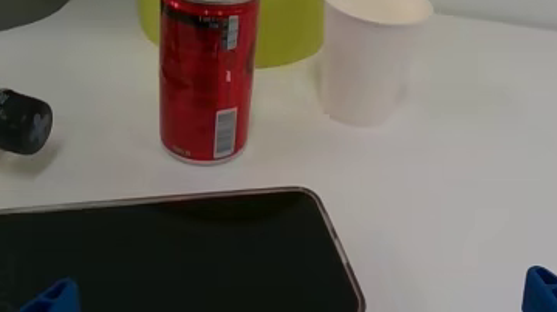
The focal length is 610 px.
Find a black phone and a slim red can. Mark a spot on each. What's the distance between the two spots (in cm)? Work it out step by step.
Black phone: at (157, 280), depth ≈ 23.3 cm
Slim red can: at (208, 30), depth ≈ 30.3 cm
Gap across the image ≈ 10.7 cm
Depth gap = 30.3 - 23.3 = 7.0 cm
Total distance = √(gap across the image² + depth gap²) = √(10.7² + 7.0²) = 12.8 cm
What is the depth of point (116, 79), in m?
0.423
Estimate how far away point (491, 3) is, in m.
0.607
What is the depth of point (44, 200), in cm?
31.5
